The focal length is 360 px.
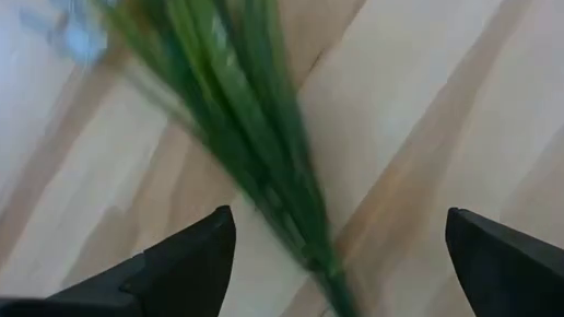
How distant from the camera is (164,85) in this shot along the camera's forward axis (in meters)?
0.149

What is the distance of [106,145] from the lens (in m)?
0.154

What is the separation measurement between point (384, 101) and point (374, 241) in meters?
0.056

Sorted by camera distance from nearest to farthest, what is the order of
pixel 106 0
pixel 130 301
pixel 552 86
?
pixel 130 301
pixel 552 86
pixel 106 0

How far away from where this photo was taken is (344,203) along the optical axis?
0.463 ft

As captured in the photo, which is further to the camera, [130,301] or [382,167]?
[382,167]

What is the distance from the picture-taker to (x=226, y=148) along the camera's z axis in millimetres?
141

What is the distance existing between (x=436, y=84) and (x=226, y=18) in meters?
0.086

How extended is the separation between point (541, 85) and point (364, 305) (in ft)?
0.364

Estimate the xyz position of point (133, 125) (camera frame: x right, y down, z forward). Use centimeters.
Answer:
(-6.1, -1.4, 15.2)

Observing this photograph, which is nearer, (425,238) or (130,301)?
(130,301)

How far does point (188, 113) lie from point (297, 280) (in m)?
0.082

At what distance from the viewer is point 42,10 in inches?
6.09

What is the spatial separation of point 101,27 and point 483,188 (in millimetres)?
168

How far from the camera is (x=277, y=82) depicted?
0.457 ft

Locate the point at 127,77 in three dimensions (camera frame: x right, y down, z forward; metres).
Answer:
(-0.063, -0.034, 0.151)

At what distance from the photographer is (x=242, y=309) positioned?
150 mm

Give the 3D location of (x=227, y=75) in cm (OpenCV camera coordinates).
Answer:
(-2.0, -3.1, 13.6)

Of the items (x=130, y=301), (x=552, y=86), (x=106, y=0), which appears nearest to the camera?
(x=130, y=301)

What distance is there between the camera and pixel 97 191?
156 mm

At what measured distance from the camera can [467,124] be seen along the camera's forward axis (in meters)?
0.132

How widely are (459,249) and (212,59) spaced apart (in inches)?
4.22

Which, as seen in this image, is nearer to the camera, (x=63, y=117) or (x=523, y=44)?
(x=523, y=44)
